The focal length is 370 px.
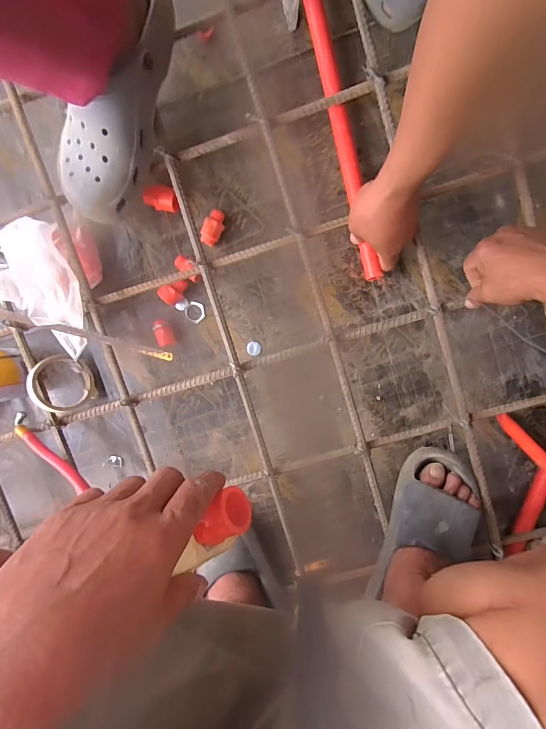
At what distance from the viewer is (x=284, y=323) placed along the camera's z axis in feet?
1.954

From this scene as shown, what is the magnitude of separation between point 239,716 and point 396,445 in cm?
39.7

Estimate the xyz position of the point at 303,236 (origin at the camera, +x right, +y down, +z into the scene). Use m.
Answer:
(0.043, -0.175, 0.519)

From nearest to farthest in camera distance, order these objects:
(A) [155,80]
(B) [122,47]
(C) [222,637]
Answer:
(C) [222,637]
(B) [122,47]
(A) [155,80]

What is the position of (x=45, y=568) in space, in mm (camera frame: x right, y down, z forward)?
(-113, 102, 188)

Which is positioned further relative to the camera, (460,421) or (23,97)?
(23,97)

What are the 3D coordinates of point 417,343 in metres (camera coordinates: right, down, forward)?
(0.225, -0.032, 0.570)

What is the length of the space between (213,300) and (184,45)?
375 millimetres

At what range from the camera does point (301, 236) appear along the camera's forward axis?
517mm

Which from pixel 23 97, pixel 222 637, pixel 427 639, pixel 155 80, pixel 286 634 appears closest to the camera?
pixel 427 639

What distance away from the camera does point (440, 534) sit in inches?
19.14

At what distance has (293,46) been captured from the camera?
1.785 feet

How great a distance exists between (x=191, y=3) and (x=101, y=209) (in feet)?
1.147

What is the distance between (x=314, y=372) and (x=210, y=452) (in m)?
0.225

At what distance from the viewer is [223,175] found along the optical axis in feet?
1.896

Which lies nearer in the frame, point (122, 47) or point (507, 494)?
point (122, 47)

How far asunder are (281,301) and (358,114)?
0.278m

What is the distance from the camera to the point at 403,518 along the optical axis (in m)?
0.513

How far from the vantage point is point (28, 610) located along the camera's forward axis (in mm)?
170

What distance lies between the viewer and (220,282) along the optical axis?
59.7 cm

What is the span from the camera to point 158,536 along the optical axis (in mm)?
206

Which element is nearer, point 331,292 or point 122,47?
point 122,47

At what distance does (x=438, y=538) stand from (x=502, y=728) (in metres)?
0.364
